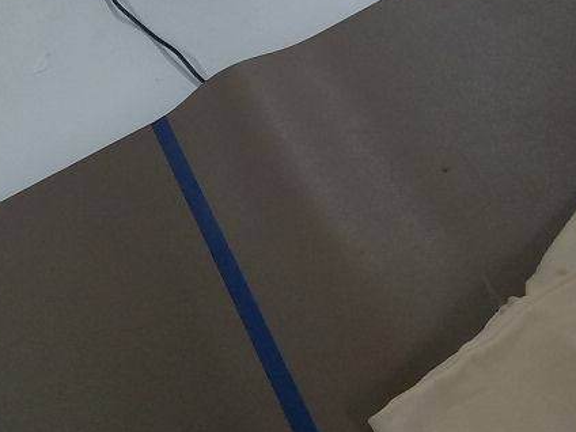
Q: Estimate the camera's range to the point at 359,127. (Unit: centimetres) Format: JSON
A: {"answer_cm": 34.0}
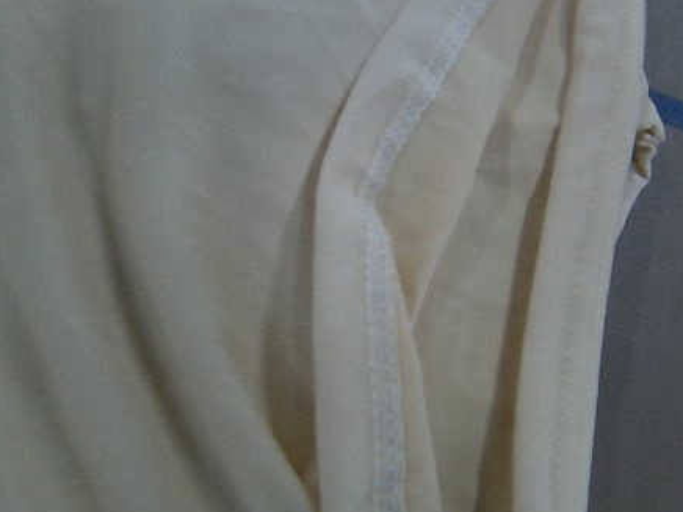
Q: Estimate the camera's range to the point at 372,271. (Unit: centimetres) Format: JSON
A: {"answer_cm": 18.2}
